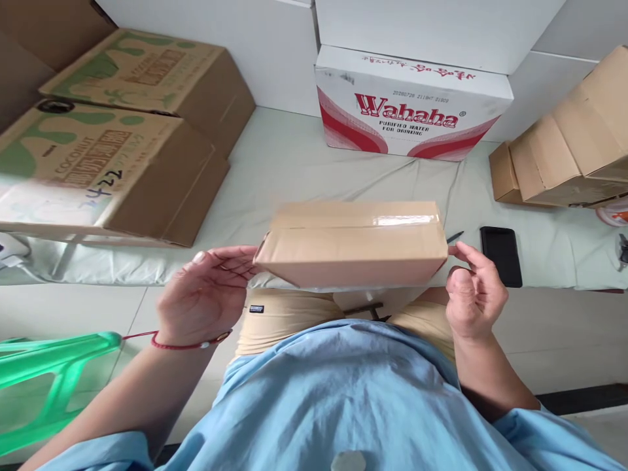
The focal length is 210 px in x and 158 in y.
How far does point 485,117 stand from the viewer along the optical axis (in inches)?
11.77

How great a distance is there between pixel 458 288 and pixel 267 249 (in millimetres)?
208

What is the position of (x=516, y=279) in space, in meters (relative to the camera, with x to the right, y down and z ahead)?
(0.387, 0.117, 0.302)

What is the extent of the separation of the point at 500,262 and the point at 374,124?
0.453m

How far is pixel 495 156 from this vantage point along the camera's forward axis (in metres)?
0.398

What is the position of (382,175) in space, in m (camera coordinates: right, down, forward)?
(0.146, -0.178, 0.440)

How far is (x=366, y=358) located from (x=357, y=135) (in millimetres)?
541

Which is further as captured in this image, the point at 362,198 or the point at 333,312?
the point at 333,312

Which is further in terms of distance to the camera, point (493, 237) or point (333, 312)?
point (333, 312)

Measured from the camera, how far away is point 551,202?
286 mm

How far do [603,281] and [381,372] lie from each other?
54.1 cm

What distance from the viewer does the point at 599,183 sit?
0.195 m

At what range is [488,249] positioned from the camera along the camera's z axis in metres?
0.336

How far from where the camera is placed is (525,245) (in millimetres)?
327

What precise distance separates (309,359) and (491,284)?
0.284 meters

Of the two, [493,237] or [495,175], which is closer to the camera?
[493,237]

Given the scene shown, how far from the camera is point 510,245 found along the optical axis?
1.068 ft

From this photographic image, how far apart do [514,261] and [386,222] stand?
1.103 feet

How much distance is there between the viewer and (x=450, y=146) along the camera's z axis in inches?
15.60

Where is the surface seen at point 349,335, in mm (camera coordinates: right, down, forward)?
(59, 224, 353)

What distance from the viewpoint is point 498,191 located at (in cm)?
37.1
